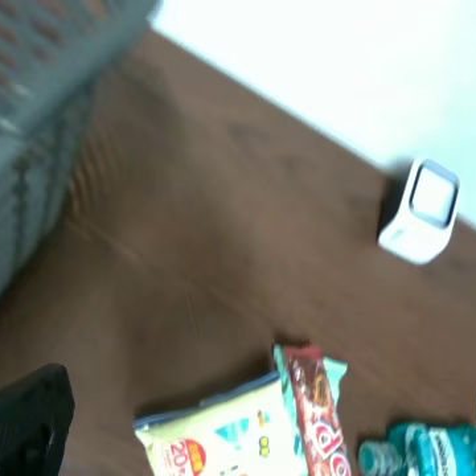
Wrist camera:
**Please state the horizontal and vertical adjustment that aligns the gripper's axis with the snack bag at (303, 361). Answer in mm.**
30 millimetres right; 228 millimetres down

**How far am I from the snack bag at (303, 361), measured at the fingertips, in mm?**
349 millimetres

